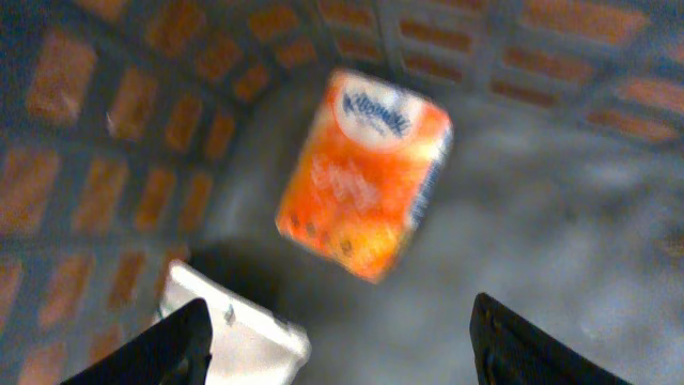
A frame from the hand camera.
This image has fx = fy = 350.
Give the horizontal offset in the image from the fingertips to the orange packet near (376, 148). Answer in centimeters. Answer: 1.4cm right
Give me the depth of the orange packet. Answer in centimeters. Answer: Around 13.7cm
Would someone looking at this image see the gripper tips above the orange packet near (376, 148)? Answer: No
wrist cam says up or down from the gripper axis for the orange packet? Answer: Up
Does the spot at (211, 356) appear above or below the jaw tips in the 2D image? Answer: Below
